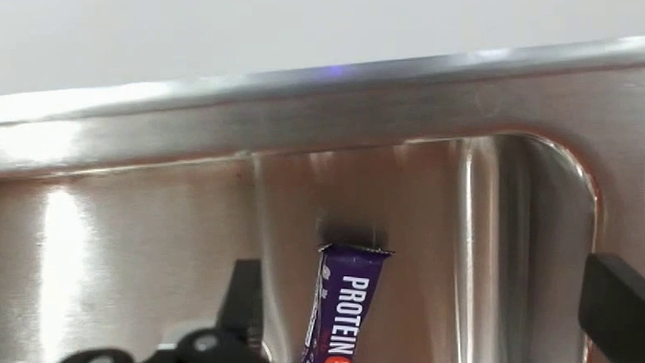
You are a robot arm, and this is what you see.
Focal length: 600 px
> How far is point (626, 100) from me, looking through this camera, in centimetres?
approx. 25.8 cm
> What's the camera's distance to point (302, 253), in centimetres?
approx. 38.7 cm
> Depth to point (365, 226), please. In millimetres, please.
approx. 377 mm
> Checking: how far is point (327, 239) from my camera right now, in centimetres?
approx. 38.2 cm
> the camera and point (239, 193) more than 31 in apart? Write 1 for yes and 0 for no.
0
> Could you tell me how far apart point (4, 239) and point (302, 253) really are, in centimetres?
approx. 18.9 cm
